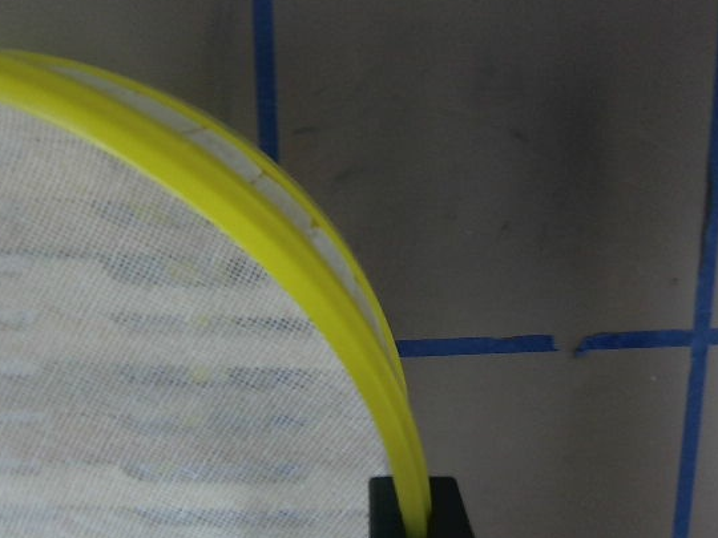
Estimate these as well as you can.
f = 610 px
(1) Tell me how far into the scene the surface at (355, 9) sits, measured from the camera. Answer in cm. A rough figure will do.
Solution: 31 centimetres
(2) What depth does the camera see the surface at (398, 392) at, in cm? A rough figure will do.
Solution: 13 centimetres
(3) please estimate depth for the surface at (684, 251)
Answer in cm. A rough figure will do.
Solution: 33 centimetres
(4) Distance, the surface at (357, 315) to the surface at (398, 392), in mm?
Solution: 19 millimetres
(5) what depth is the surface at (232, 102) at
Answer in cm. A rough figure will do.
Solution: 31 centimetres
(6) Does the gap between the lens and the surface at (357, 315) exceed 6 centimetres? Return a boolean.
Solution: true
